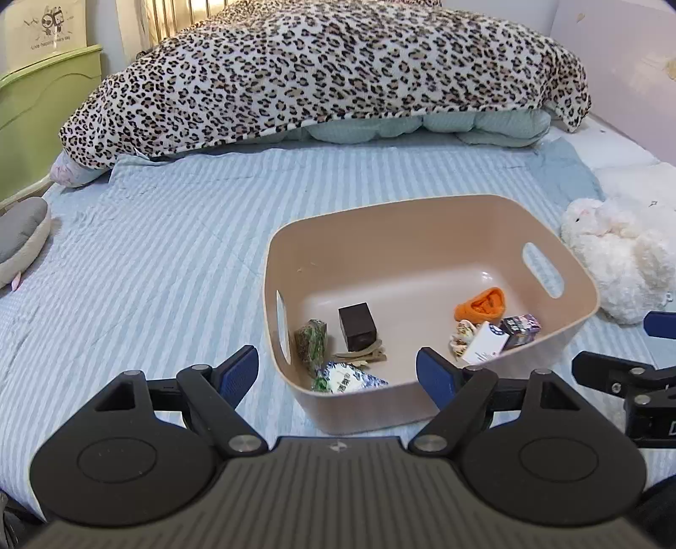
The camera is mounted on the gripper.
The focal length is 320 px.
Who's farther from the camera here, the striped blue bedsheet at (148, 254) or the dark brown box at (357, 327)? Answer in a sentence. The striped blue bedsheet is more distant.
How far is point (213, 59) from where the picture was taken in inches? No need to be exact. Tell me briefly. 21 inches, roughly.
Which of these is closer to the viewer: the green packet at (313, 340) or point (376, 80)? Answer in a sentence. The green packet at (313, 340) sits closer.
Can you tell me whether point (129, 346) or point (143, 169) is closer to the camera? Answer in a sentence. Point (129, 346) is closer.
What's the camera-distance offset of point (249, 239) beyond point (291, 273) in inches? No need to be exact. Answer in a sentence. Point (249, 239) sits 6 inches further back.
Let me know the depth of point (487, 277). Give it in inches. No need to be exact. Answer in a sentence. I'd estimate 15 inches.
